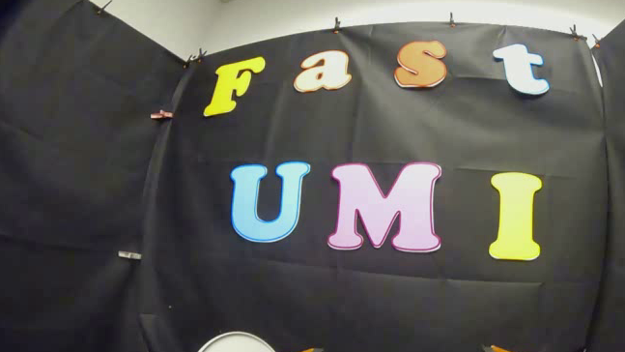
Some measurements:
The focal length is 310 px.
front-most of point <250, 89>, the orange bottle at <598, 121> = No orange bottle in this image
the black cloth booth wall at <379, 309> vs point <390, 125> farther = point <390, 125>
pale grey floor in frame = False
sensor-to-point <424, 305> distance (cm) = 82.7
